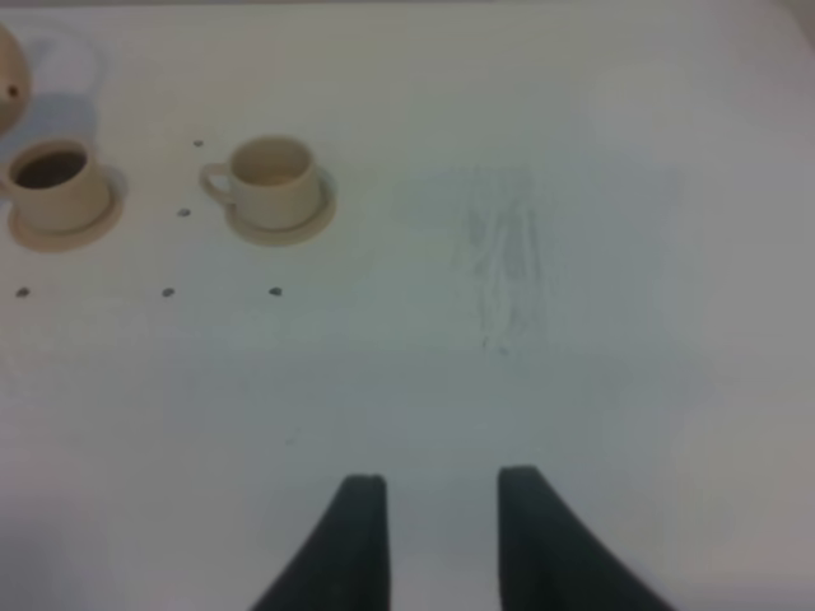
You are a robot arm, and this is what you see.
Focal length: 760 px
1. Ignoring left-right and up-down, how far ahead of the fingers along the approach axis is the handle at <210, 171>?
40.9 centimetres.
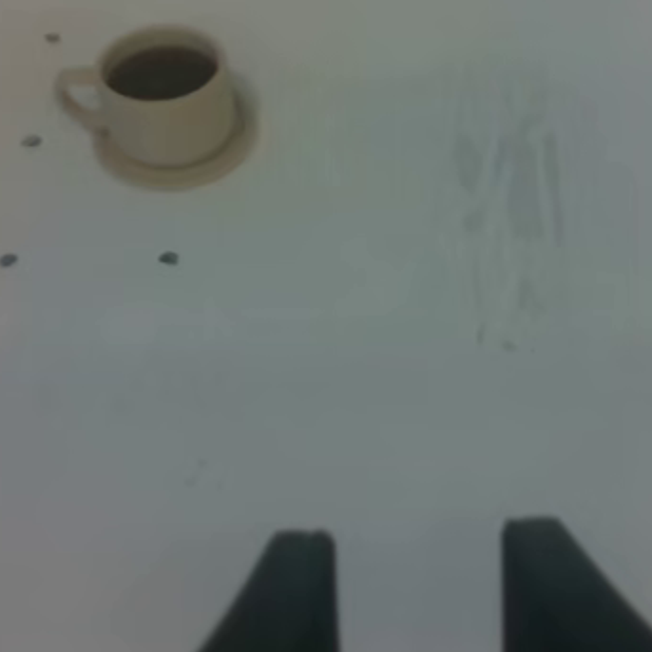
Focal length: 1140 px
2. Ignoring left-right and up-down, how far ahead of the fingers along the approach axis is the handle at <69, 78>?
41.1 centimetres.
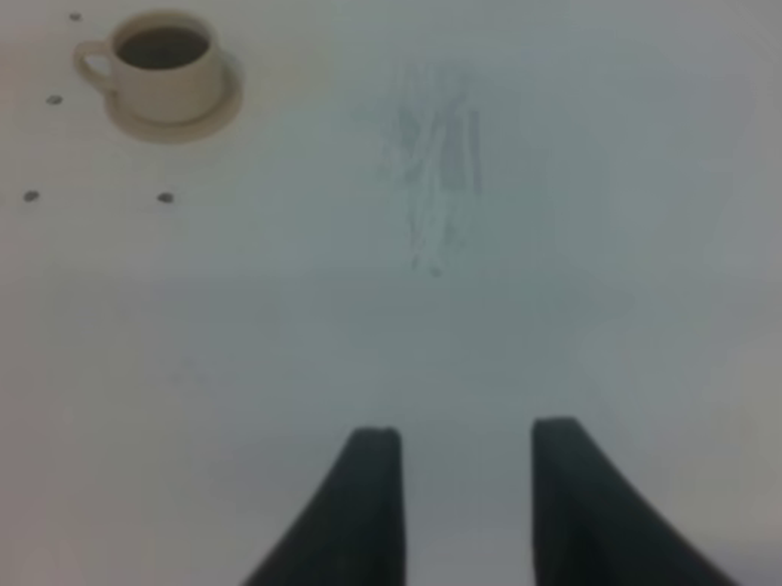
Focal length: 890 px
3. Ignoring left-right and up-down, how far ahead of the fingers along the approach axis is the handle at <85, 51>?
39.6 centimetres.
